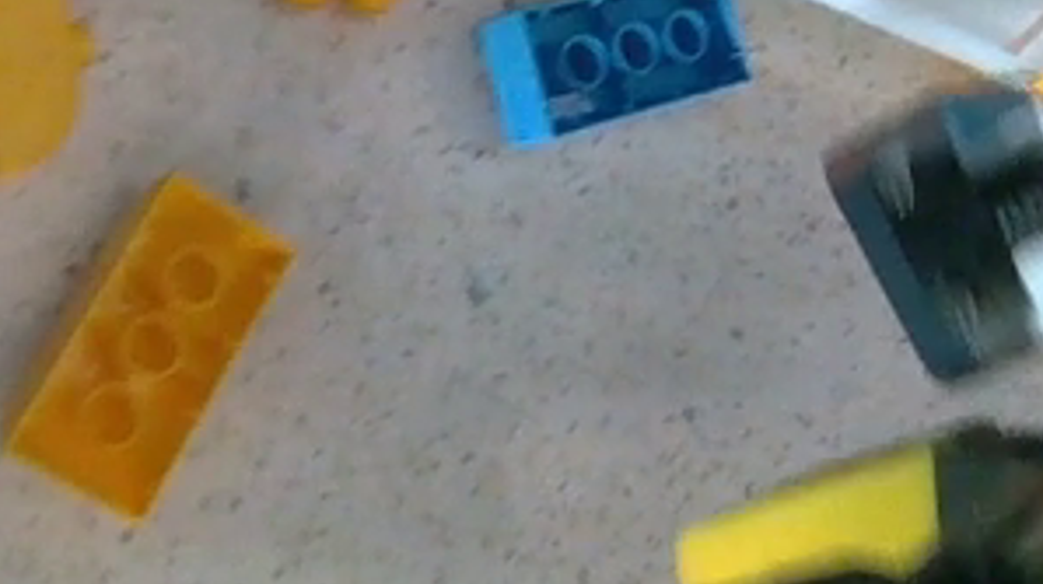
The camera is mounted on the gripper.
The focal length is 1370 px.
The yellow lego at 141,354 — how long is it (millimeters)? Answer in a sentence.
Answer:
The physical length of the yellow lego at 141,354 comes to roughly 62 millimeters.
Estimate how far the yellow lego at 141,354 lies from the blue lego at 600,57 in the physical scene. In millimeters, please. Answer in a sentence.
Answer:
The vector from the blue lego at 600,57 to the yellow lego at 141,354 has a length of 128 millimeters.
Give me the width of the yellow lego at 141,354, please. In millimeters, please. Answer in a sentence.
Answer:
The physical width of the yellow lego at 141,354 comes out to 31 millimeters.
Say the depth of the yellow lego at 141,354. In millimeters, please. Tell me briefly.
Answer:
The depth of the yellow lego at 141,354 is 271 millimeters.
